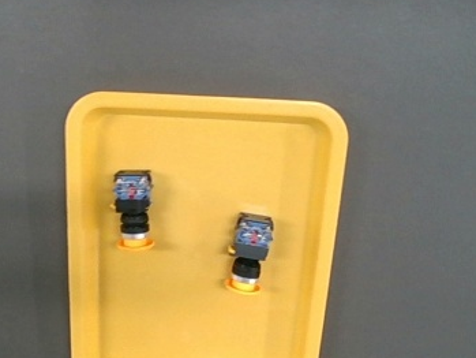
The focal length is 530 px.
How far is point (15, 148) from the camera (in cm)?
54.3
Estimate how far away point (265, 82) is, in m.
0.503
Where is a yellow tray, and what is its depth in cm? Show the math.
Position in the image: (161, 335)
Endpoints: (69, 244), (330, 258)
Size in pixels = sqrt((330 - 69)^2 + (258 - 244)^2) = 261 px
Physical size: about 26.2 cm
Distance from the camera = focal length * physical size / size in pixels = 530 * 26.2 / 261 = 53.2 cm
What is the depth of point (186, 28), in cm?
49.5
